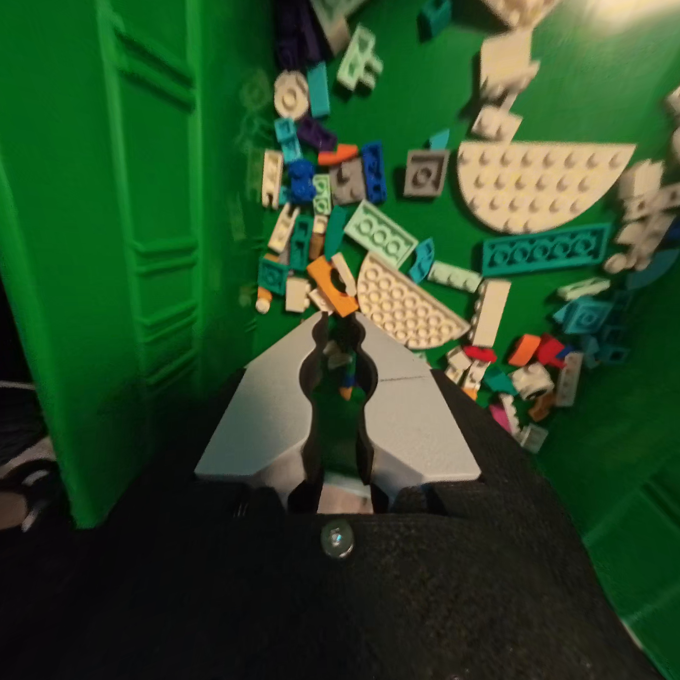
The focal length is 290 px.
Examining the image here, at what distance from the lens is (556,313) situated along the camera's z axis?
0.446ft

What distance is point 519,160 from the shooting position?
0.11m

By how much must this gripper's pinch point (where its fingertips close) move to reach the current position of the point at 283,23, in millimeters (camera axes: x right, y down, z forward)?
(-21, -107, -44)

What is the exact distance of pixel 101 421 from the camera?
89 mm

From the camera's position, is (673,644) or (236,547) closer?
(236,547)

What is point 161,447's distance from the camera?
4.72 inches

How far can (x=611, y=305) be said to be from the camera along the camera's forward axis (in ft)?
0.42

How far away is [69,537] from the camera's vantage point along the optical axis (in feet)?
1.48

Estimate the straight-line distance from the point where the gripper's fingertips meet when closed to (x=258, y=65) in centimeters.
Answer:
10.6

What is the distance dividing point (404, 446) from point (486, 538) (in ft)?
0.08

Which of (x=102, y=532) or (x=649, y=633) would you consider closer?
(x=102, y=532)

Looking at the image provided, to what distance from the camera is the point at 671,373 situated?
0.11m

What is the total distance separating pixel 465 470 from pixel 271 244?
12.7 cm

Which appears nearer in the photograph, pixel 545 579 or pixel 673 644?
pixel 545 579

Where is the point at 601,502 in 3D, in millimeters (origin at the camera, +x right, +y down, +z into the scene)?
(116, 72, 127)

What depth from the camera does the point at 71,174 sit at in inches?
2.51

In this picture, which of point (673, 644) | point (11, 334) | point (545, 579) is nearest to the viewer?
point (545, 579)

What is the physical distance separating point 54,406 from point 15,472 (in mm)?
740

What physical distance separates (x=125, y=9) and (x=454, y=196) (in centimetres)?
11.8

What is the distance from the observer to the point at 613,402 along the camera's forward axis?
0.430 ft

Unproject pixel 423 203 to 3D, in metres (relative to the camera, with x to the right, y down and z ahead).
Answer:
(0.038, -0.063, 0.131)

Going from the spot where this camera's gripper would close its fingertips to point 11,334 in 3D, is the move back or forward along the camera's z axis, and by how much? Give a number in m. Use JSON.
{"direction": "forward", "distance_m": 0.020}

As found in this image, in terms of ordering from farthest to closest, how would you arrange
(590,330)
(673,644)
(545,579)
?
(590,330) → (673,644) → (545,579)

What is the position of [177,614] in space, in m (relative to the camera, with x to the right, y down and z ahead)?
(-0.024, 0.040, 0.042)

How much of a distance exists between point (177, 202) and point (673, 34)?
0.571 feet

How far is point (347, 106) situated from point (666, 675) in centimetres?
23.9

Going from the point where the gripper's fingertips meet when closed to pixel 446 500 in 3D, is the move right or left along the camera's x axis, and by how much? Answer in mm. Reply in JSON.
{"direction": "right", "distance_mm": 22}
